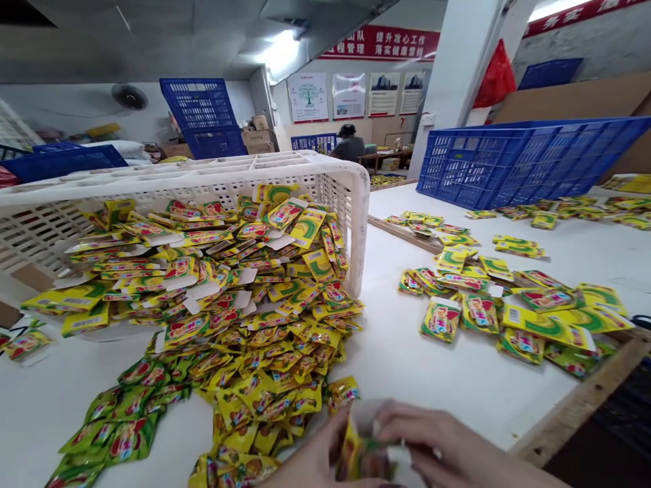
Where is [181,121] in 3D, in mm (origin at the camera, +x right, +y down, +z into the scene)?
(-1154, -1307, 1617)

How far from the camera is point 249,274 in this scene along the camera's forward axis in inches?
18.72

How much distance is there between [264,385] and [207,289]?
24.5 cm

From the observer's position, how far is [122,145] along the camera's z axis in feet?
8.601

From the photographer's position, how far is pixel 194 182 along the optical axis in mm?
253

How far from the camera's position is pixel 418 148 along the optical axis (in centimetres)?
179.7

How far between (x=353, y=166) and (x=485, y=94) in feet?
5.743

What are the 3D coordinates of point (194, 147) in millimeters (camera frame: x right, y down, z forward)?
(-1211, -1181, 1878)

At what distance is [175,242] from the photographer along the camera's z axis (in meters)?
0.422

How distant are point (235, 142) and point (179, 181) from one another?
2094 millimetres

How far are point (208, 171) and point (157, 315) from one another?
1.492 ft

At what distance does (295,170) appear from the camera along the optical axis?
274 mm

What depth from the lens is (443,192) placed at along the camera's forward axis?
120.7 cm

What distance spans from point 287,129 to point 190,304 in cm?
510.7

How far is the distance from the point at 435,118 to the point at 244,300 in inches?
81.02

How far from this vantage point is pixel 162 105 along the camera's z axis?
3942 millimetres

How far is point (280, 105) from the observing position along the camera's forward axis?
149.76 inches

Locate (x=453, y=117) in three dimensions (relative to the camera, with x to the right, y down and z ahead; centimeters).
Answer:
(86.6, -114.2, 150.3)
